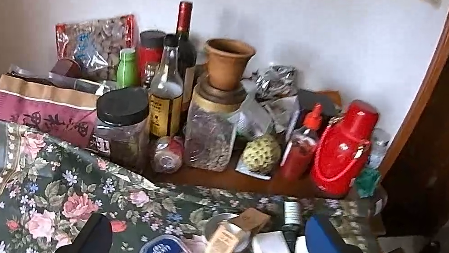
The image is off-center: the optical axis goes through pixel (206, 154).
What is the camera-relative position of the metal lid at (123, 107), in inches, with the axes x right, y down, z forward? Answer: [-5.4, -2.3, 17.1]
